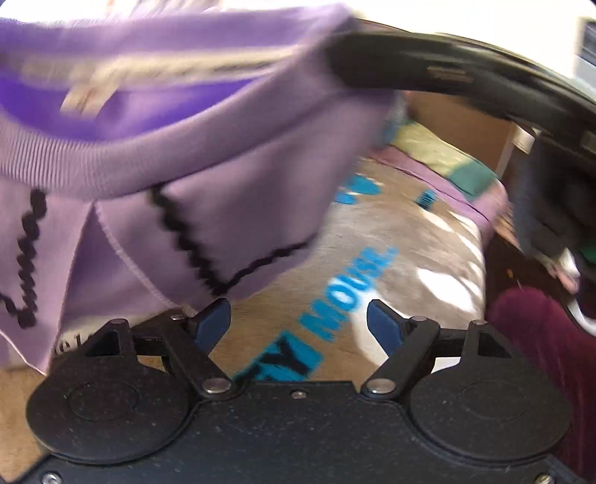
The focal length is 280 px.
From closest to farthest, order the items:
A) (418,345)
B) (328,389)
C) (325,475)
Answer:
1. (325,475)
2. (328,389)
3. (418,345)

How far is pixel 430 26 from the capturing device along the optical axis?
0.90m

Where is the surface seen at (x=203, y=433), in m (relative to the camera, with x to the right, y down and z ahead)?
(-0.019, 0.038, 0.043)

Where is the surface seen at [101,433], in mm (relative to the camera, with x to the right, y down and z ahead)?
(-40, 40, 35)

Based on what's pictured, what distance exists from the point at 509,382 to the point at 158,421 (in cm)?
8.4

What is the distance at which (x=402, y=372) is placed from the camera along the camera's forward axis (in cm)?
6.6

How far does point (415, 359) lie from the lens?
73 mm

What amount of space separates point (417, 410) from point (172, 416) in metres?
0.05

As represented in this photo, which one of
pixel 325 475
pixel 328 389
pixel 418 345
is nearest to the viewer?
pixel 325 475

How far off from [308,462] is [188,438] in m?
0.02

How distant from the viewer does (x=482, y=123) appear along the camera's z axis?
2.803 feet

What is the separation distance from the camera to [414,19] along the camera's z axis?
92.4 cm

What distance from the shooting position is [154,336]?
8.5 centimetres

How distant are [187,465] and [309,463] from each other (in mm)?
22

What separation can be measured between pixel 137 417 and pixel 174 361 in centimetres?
3.0

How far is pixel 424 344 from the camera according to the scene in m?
0.08

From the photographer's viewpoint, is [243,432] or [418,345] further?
[418,345]

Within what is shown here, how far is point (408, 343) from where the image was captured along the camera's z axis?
8.4 cm

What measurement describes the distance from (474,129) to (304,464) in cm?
119.4

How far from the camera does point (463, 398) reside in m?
0.05

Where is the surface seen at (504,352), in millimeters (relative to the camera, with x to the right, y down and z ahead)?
(71, 39, 71)

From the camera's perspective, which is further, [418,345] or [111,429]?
[418,345]
